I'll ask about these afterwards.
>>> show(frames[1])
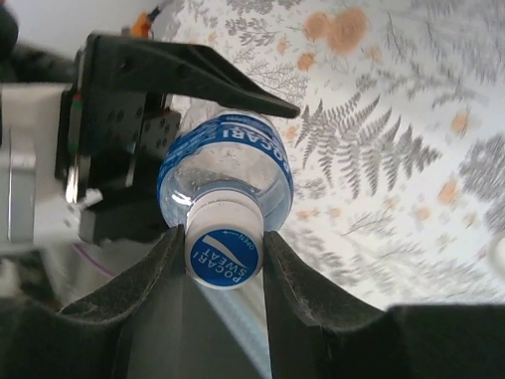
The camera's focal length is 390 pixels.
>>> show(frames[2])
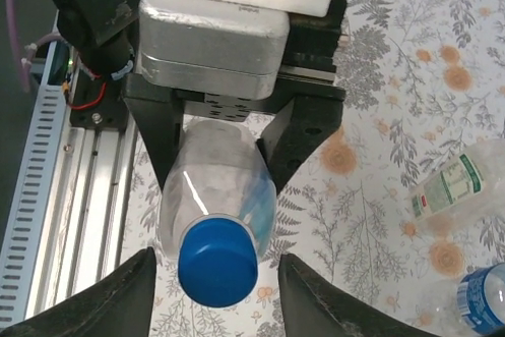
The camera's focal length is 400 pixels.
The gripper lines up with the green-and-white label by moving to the right.
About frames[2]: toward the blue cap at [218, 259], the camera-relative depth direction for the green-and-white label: closer
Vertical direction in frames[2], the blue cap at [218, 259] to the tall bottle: up.
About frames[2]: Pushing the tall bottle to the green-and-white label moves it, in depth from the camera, farther
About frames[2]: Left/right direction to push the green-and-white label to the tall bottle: left.
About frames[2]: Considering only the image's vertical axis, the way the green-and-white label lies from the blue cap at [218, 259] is up.
